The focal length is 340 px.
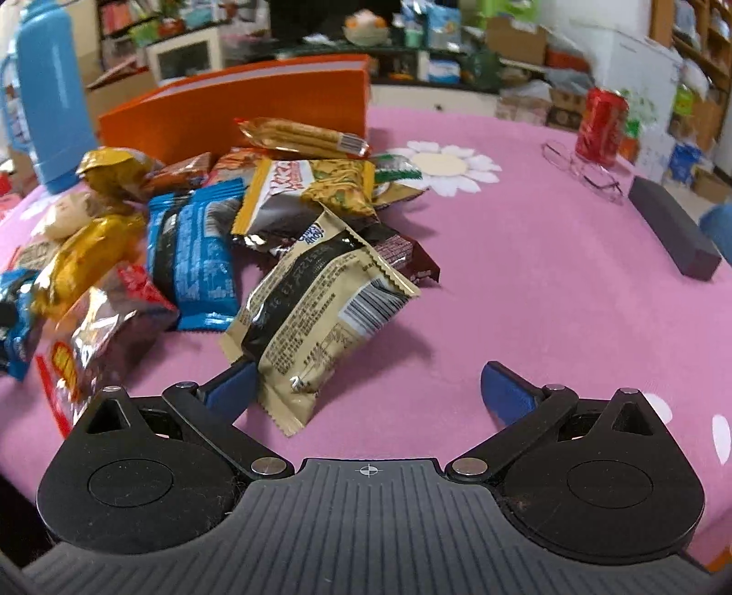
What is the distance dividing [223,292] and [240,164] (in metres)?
0.10

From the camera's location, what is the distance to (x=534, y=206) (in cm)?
27.8

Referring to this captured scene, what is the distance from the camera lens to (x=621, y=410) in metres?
0.07

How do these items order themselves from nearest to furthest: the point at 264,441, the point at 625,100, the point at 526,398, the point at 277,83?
the point at 526,398 → the point at 264,441 → the point at 277,83 → the point at 625,100

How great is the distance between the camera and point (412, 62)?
1.36 meters

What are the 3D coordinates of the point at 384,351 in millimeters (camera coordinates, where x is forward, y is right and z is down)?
(167, 6, 31)

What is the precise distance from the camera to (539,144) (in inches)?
16.18

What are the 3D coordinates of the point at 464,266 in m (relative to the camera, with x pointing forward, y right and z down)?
(0.215, 0.059, -0.014)

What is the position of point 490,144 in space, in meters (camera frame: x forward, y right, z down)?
(0.393, 0.150, -0.183)

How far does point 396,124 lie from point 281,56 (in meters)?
1.34

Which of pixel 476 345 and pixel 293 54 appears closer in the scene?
pixel 476 345

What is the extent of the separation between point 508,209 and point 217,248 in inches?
8.98

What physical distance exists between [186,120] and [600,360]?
36.8 centimetres

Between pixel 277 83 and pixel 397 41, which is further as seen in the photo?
pixel 397 41

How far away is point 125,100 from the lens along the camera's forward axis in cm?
107.9

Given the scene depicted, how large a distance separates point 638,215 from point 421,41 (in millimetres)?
1453

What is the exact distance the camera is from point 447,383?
154 mm

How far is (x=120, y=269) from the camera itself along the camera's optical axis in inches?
6.41

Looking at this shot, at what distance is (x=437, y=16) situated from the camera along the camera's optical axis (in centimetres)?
119.4

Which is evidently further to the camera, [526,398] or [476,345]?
[476,345]

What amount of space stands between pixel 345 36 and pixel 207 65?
740 mm

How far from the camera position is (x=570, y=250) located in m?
0.23

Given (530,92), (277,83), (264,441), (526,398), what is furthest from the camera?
(530,92)
